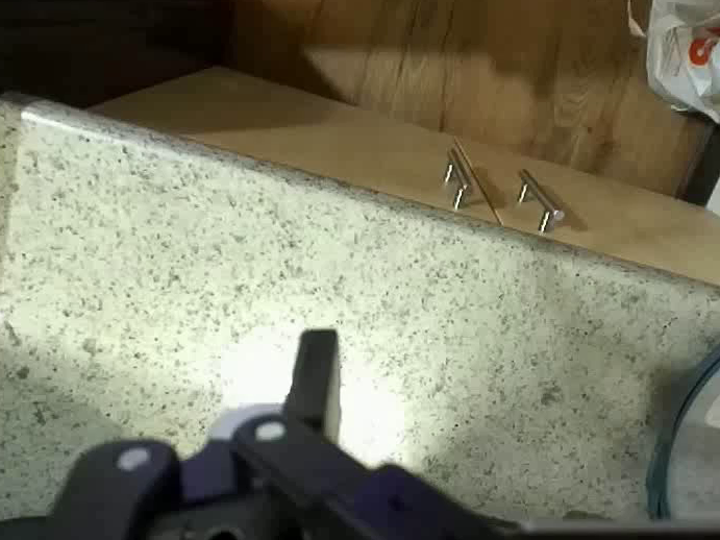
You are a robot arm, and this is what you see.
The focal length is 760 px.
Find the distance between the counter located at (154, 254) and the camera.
About 58.2cm from the camera.

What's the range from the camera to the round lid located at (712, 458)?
59.8cm or so.

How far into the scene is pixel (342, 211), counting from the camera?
It's 56.4cm away.

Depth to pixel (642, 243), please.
Its depth is about 84.3cm.

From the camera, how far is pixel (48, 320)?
Close to 60.3cm.

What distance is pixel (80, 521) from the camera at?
Roughly 9.7cm.

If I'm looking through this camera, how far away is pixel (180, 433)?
62.9cm from the camera.

